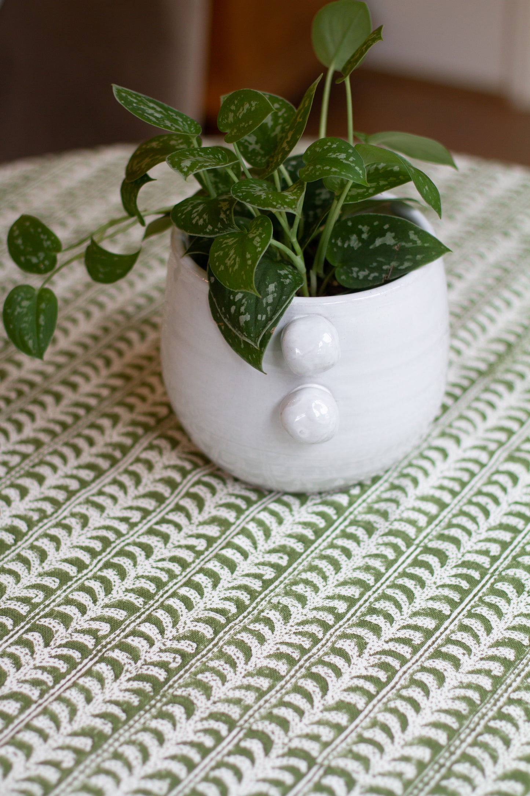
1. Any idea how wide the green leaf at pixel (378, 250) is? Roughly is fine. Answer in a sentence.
I'd say 3 cm.
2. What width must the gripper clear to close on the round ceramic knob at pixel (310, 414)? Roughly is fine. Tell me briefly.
3 cm
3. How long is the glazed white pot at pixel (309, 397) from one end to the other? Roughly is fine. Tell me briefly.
Roughly 14 cm at its longest.
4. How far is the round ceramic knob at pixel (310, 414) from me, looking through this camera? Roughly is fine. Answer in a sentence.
The round ceramic knob at pixel (310, 414) sits about 56 cm away.
